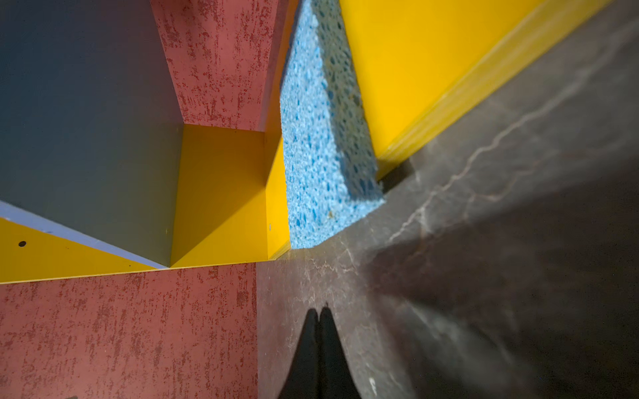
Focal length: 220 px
**Question:** camera to the spot at (x=78, y=31) distance pls
**Answer:** Approximately 110 millimetres.

**Question:** What is the direct line distance between the spot at (x=78, y=31) and the spot at (x=411, y=222)?
**Answer:** I get 175 millimetres.

**Question:** The spot at (x=99, y=156) is how far from the camera?
**Answer:** The depth is 125 millimetres.

